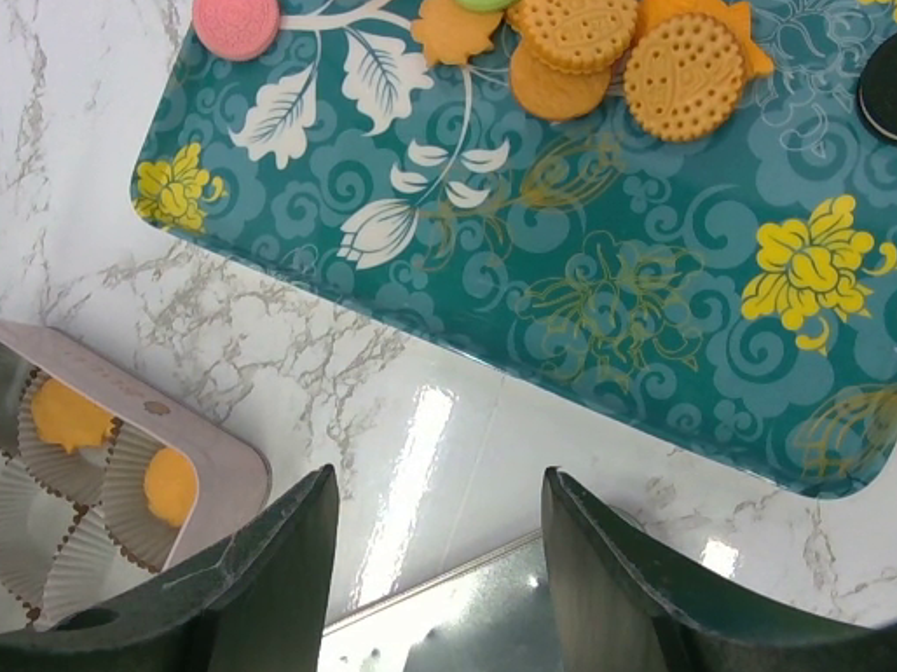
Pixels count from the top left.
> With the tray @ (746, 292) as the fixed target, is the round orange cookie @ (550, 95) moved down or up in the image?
down
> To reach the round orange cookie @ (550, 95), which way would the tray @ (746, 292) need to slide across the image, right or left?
left
